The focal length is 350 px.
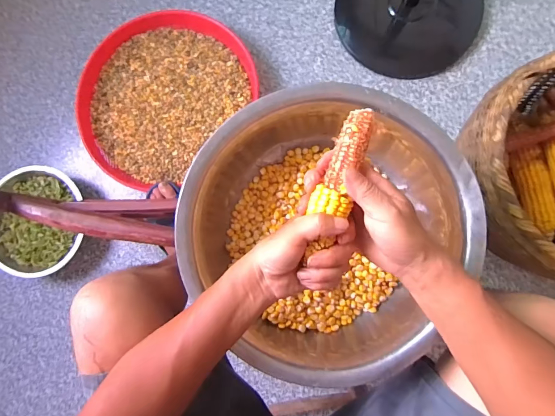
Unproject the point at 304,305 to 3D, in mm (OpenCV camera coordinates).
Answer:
(36, 134, 473)

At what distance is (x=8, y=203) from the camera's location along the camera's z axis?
1.750 ft

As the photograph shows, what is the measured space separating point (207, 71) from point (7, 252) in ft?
2.251

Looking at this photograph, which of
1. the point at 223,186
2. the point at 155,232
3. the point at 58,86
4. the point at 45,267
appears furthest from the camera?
the point at 58,86

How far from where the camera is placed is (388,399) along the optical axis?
49.9cm

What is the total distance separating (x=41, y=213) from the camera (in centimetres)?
53.0

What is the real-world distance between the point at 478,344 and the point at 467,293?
49 mm

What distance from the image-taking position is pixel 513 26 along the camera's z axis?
35.99 inches

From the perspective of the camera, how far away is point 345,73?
0.925 meters

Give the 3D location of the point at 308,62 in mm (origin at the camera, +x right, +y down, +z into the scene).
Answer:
(79, -384, 937)

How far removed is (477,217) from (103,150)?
33.94 inches

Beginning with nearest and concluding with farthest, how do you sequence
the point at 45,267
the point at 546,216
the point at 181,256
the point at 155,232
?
the point at 181,256 < the point at 155,232 < the point at 546,216 < the point at 45,267

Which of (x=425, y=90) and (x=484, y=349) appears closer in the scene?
(x=484, y=349)

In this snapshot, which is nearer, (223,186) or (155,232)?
(223,186)

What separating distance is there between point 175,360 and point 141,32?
0.908m

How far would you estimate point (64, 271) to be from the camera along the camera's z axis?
33.84 inches

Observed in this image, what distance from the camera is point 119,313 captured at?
14.66 inches

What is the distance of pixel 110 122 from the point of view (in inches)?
36.05

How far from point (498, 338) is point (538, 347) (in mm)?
38

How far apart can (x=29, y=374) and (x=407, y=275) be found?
0.952 metres

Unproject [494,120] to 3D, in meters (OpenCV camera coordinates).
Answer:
(0.356, -0.143, 0.597)

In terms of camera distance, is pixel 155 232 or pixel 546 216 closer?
pixel 155 232

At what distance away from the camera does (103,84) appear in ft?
3.034
